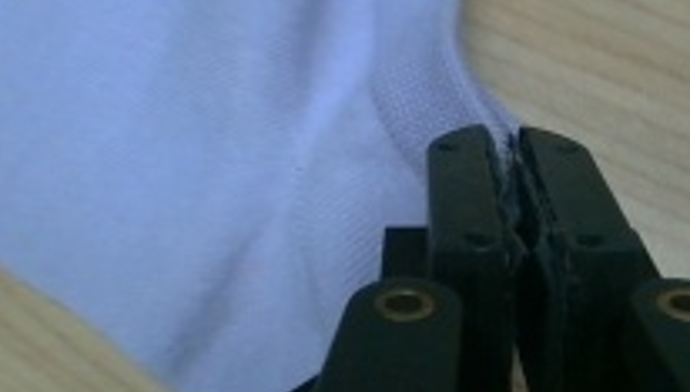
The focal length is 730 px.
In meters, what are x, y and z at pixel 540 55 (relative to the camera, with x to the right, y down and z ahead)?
(0.036, -0.026, 0.129)

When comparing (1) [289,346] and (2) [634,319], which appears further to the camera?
(1) [289,346]

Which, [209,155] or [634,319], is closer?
[634,319]

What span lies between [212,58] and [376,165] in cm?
4.6

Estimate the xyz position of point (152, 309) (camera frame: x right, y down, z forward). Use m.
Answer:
(-0.030, 0.018, 0.123)

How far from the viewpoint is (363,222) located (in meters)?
0.10

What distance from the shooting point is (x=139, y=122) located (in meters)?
0.14

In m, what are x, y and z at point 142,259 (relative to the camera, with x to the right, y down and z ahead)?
(-0.034, 0.011, 0.132)

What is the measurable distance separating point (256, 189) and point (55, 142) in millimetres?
50

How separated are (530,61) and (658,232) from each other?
0.04 m

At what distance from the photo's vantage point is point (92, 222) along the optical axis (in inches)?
5.34

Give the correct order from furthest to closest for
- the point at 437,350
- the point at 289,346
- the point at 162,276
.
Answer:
the point at 162,276, the point at 289,346, the point at 437,350

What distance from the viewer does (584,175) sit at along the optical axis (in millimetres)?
88

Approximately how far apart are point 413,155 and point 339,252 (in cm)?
1.8

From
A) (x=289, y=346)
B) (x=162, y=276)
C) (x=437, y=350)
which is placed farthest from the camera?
(x=162, y=276)

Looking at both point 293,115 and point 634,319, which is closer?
point 634,319

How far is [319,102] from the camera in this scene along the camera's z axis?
4.65 inches

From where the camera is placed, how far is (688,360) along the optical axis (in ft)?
0.20

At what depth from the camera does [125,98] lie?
0.14 meters

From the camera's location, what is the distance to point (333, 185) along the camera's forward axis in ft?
0.36

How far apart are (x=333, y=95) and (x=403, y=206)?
0.93 inches

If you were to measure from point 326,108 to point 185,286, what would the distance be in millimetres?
34

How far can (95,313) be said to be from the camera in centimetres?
13.1
